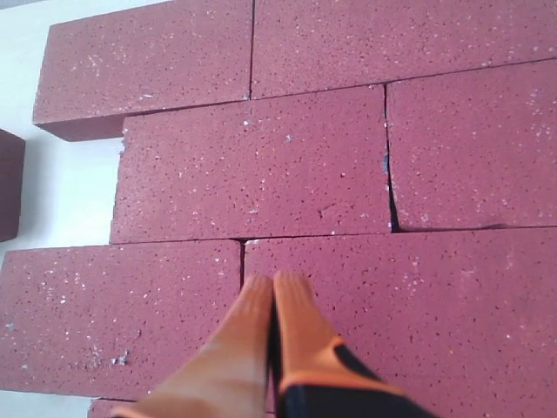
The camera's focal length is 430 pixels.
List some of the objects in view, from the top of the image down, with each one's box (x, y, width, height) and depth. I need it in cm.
red brick: [33, 0, 219, 140]; 43.1 cm
red brick: [252, 0, 305, 98]; 36.8 cm
red brick: [387, 61, 170, 169]; 30.3 cm
red brick: [111, 87, 279, 156]; 33.7 cm
red brick: [245, 228, 312, 190]; 27.6 cm
red brick: [0, 240, 240, 160]; 35.3 cm

